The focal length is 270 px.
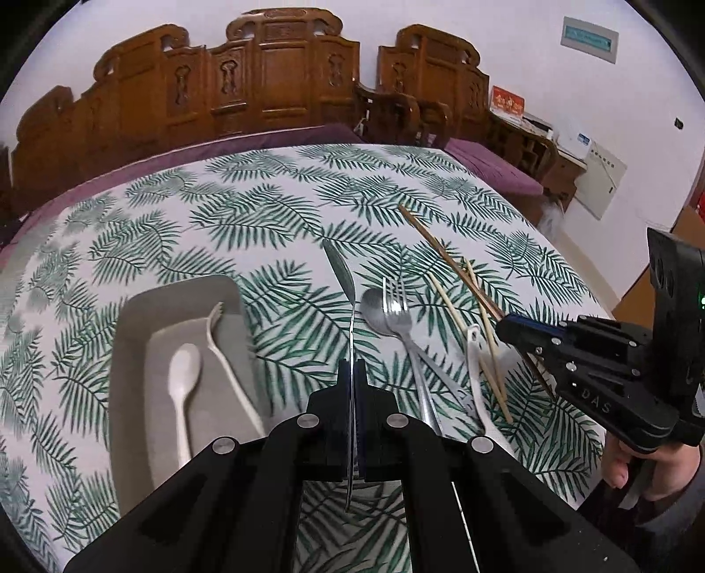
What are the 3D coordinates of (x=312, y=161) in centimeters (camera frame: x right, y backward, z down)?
(-8.3, -51.1, -29.0)

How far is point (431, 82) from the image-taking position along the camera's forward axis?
1034 millimetres

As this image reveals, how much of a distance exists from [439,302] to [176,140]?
127.3 centimetres

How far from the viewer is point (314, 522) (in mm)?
146

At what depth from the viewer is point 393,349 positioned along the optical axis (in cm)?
24.9

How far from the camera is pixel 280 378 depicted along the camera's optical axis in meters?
0.22

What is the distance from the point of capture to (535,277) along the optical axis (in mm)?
350

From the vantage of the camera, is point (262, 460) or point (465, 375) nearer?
point (262, 460)

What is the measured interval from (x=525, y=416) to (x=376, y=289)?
203mm

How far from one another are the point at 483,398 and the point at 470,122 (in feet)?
5.20

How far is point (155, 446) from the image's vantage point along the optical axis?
15.6cm

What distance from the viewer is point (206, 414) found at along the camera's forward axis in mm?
185

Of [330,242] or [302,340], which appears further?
[330,242]

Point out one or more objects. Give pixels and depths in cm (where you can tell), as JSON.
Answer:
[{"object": "metal fork", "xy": [398, 309], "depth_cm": 27.5}, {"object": "metal spoon", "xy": [342, 278]}, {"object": "grey tray", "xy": [128, 353], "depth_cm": 17.5}, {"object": "white plastic spoon", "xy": [183, 375], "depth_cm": 18.5}, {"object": "white utensil", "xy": [475, 366], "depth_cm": 24.3}]

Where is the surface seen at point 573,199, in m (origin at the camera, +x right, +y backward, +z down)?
(1.463, -1.252, -0.668)

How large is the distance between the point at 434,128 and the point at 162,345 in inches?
36.59

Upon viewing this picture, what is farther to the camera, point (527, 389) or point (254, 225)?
point (254, 225)

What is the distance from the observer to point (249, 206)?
38.0 cm
